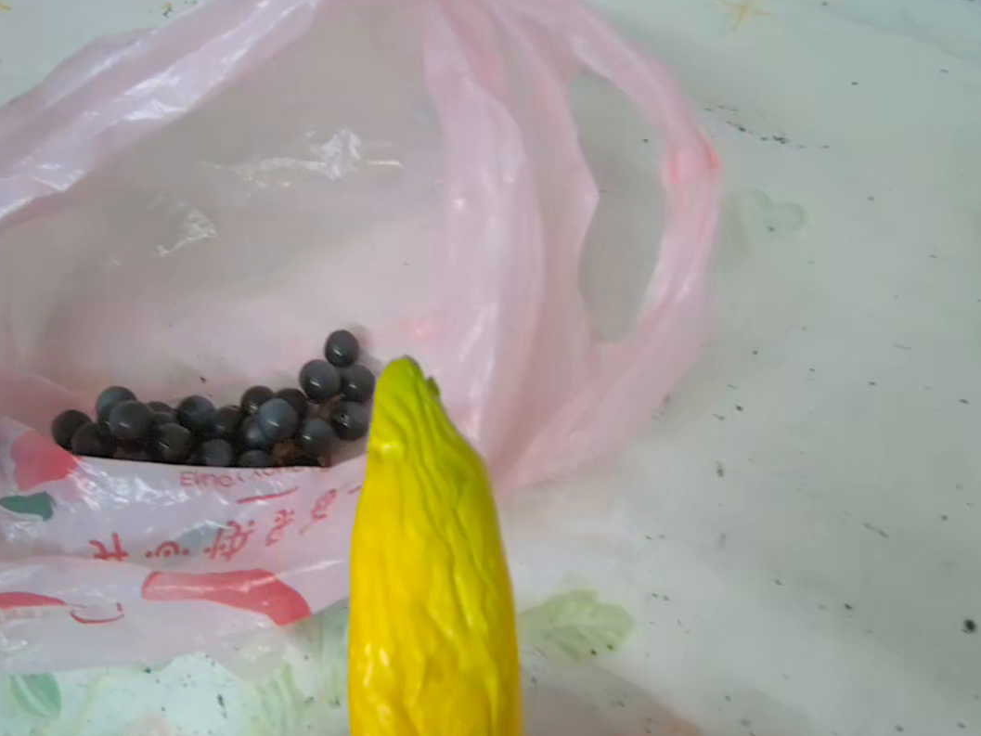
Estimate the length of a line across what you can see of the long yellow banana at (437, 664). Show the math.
Actual size ≈ 2.4 cm
Edge pixels: (350, 667), (517, 663)
Size in pixels = sqrt((517 - 350)^2 + (667 - 663)^2) = 167 px
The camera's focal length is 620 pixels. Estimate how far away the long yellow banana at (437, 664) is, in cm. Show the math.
Depth = focal length * actual size / size in pixels = 620 * 2.4 / 167 = 8.9 cm
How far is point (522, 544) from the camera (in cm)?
29.2
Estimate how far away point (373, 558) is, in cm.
9.3
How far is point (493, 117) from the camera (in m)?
0.192
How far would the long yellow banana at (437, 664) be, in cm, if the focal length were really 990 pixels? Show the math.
Depth = focal length * actual size / size in pixels = 990 * 2.4 / 167 = 14.2 cm
